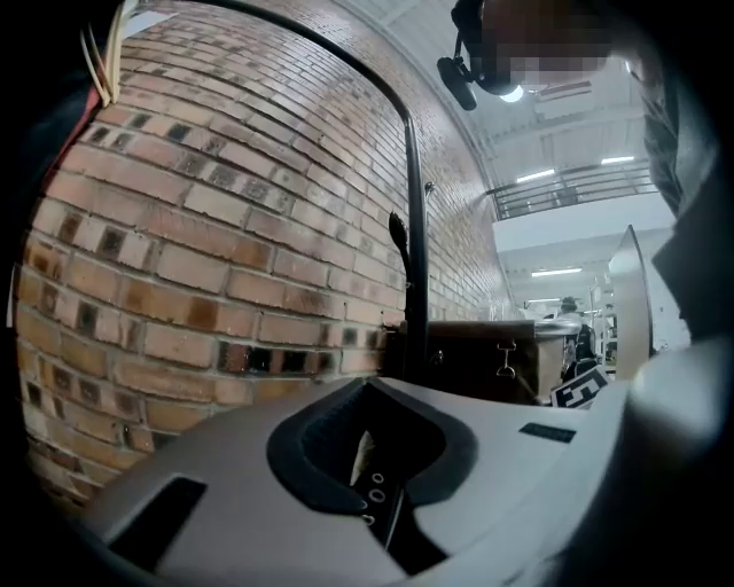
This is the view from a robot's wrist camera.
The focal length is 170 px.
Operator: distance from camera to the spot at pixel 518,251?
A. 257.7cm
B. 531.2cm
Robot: A.
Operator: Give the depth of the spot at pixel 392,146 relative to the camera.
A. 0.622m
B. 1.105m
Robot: A.
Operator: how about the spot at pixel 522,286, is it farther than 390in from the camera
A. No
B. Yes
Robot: A.
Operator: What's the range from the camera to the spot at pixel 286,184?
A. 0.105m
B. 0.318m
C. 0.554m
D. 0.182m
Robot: B.
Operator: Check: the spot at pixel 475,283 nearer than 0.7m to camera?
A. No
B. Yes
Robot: A.
